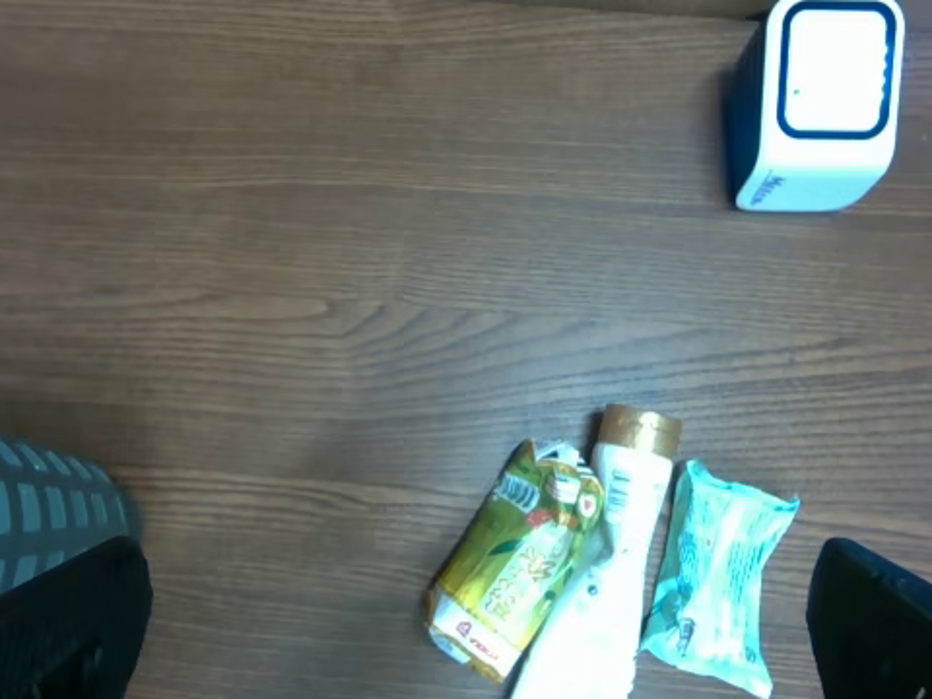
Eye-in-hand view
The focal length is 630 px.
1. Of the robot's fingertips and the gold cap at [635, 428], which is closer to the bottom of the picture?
the robot's fingertips
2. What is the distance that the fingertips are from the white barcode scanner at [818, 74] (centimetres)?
43.1 centimetres
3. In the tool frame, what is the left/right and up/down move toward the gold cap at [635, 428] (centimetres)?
right: 9.9 centimetres, then down: 13.5 centimetres
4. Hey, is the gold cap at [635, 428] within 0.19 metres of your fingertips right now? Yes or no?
no
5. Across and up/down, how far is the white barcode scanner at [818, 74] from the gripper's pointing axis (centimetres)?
right: 22.2 centimetres, then up: 5.6 centimetres
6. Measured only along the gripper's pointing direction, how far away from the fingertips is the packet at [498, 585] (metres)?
0.194 metres
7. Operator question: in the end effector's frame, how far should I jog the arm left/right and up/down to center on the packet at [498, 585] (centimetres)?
right: 1.6 centimetres, then down: 20.6 centimetres
